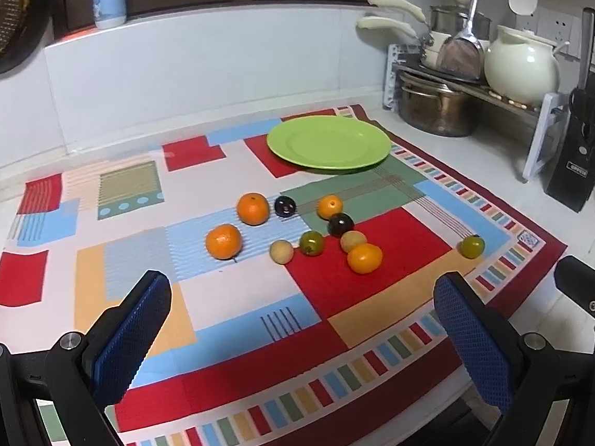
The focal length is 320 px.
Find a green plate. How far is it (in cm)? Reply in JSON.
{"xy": [328, 143], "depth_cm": 58.3}
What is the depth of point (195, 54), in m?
0.52
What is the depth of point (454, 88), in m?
0.56
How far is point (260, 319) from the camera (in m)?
0.27
